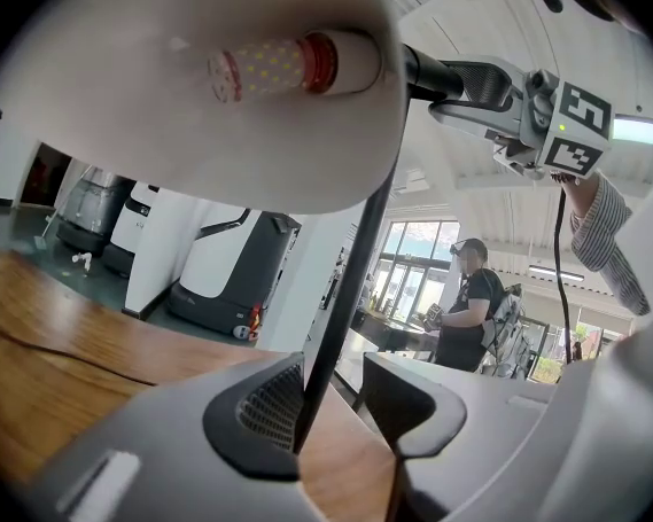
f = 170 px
Q1. Can you tell how far the surface at x=194, y=274 is from the camera, in m? No need to be exact. Number only.
A1. 1.0

Q2. How much farther than the surface at x=335, y=330 is the surface at x=475, y=202 from the camera, in m? No need to be exact. Number only.
A2. 2.0

Q3. Say which is more distant from the camera: the surface at x=219, y=217 or the stem at x=350, y=289.
A3. surface at x=219, y=217

